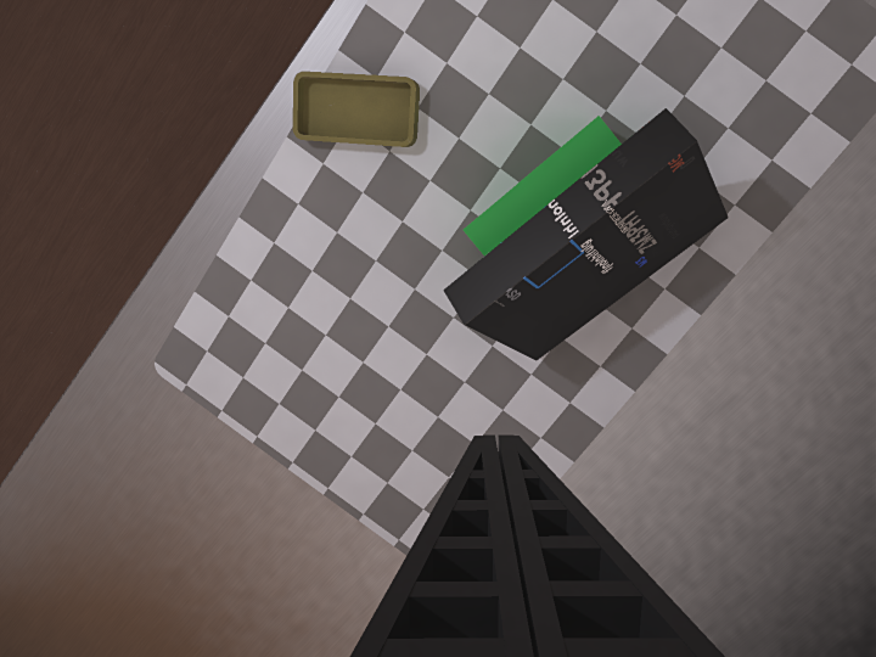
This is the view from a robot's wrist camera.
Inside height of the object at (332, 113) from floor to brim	0.012 metres
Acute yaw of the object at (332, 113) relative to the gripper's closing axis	5 degrees
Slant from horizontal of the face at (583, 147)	0 degrees
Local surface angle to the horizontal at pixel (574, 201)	33 degrees
